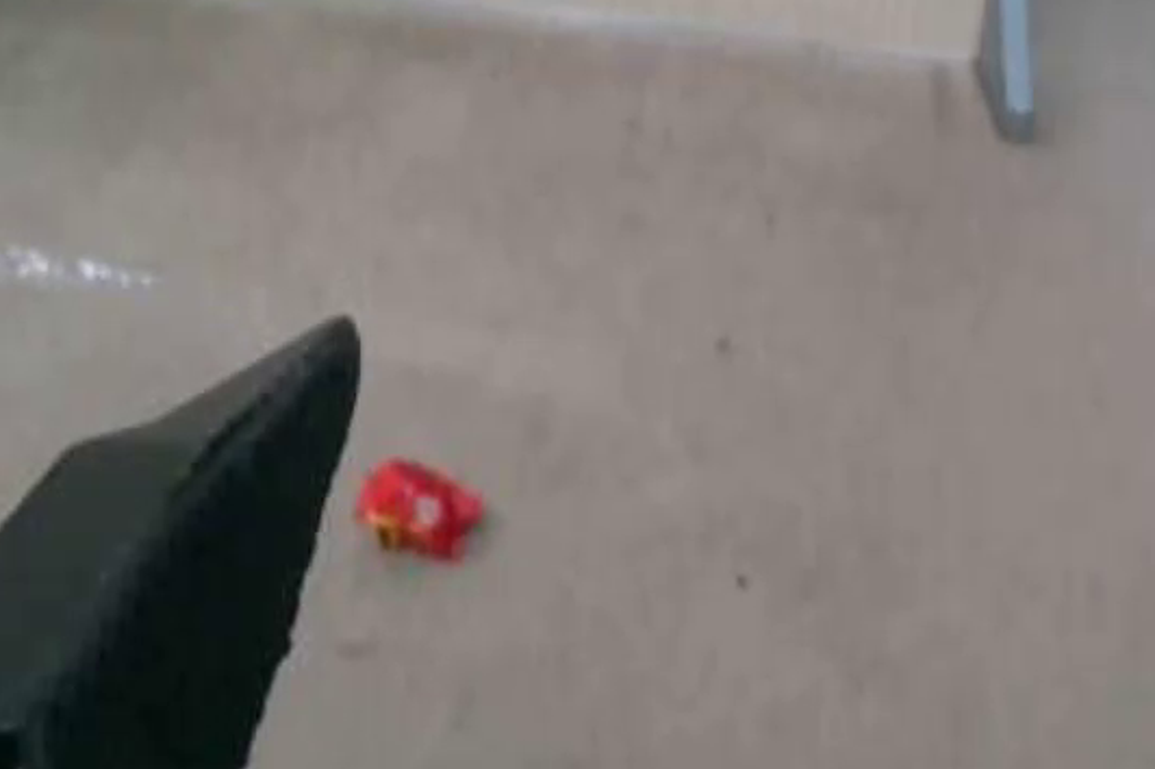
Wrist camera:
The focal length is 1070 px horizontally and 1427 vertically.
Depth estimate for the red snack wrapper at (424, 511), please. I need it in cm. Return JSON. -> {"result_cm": 60.9}
